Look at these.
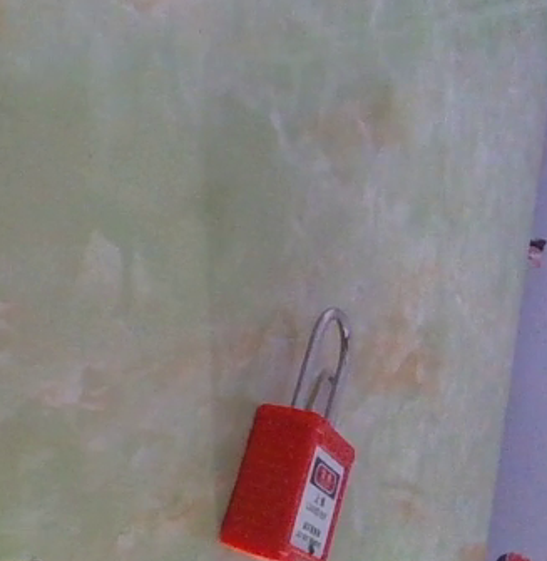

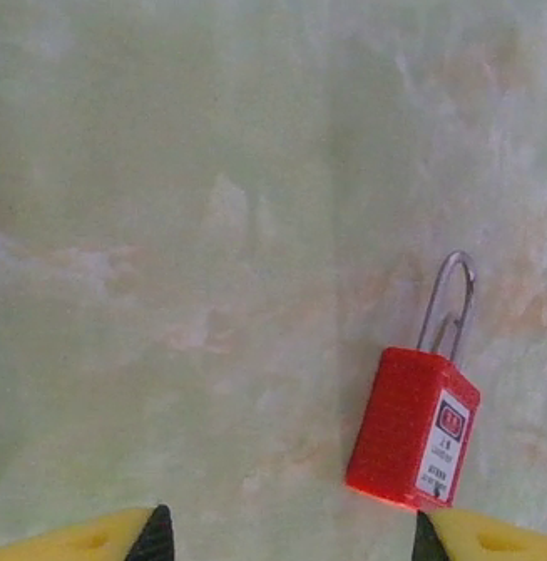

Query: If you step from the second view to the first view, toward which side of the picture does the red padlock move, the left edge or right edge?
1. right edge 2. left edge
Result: 2.
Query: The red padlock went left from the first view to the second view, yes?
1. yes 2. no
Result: 2.
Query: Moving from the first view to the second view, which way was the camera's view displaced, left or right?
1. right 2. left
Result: 2.
